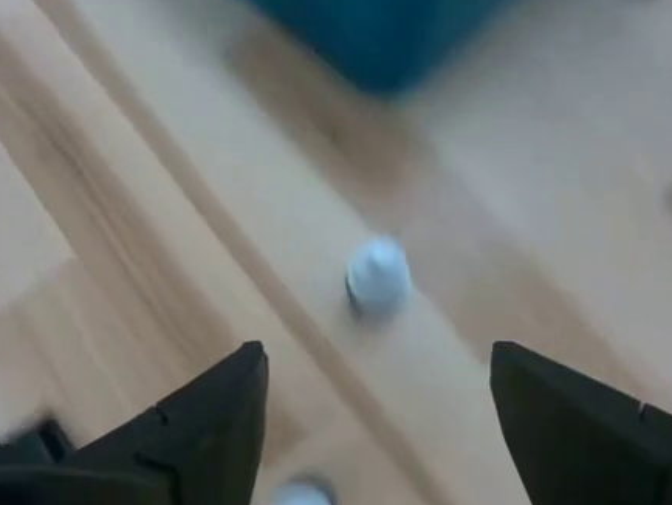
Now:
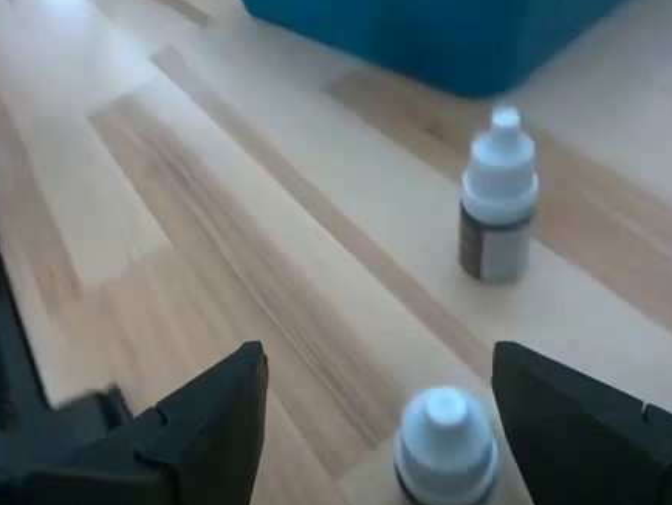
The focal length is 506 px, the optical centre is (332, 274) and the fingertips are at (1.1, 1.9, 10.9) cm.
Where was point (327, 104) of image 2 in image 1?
[222, 74]
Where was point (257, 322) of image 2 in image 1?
[175, 356]
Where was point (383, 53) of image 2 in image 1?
[288, 13]
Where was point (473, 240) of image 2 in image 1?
[358, 278]
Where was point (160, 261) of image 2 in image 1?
[68, 277]
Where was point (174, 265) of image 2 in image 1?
[84, 284]
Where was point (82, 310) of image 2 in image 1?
out of view
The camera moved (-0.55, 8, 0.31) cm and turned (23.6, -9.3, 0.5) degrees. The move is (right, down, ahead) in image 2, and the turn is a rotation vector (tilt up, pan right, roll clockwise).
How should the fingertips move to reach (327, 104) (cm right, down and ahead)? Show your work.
Match in image 1: (222, 74)
Lens distortion: small
With the camera's turn undone = (222, 74) rotated by (-23.6, 9.3, -0.5) degrees = (311, 295)
Parallax in y = 295 - 104 = 191 px
Pixels from centre = 295 - 274 = 21 px
Depth = (focal length * move down - pixels from centre * move ahead) / parallax = (506 * 8 - 21 * 0.31) / 191 = (4048 - 6.51) / 191 = 4041.49 / 191 = 21.2 cm
Right of the camera = (x - centre x) * depth / focal length = (327 - 332) * 21.2 / 506 = -0.2 cm
Down from the camera = (y - centre y) * depth / focal length = (104 - 274) * 21.2 / 506 = -7.1 cm
From the fingertips = (right, down, depth) - fingertips = (-0.2, -7.1, 21.2) - (1.1, 1.9, 10.9) = (-1.3, -9.0, 10.3) cm
If I closed now, would that point be between the fingertips? no
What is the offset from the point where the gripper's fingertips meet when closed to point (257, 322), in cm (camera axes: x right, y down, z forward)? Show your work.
Match in image 1: (175, 356)
Lens distortion: small
With the camera's turn undone = (175, 356) rotated by (-23.6, 9.3, -0.5) degrees = (246, 593)
Parallax in y = 593 - 322 = 271 px
Pixels from centre = 593 - 274 = 319 px
Depth = (focal length * move down - pixels from centre * move ahead) / parallax = (506 * 8 - 319 * 0.31) / 271 = (4048 - 98.89) / 271 = 3949.11 / 271 = 14.6 cm
Right of the camera = (x - centre x) * depth / focal length = (257 - 332) * 14.6 / 506 = -2.2 cm
Down from the camera = (y - centre y) * depth / focal length = (322 - 274) * 14.6 / 506 = 1.4 cm
From the fingertips = (right, down, depth) - fingertips = (-2.2, 1.4, 14.6) - (1.1, 1.9, 10.9) = (-3.3, -0.5, 3.7) cm
If I closed now, would that point be between the fingertips? no
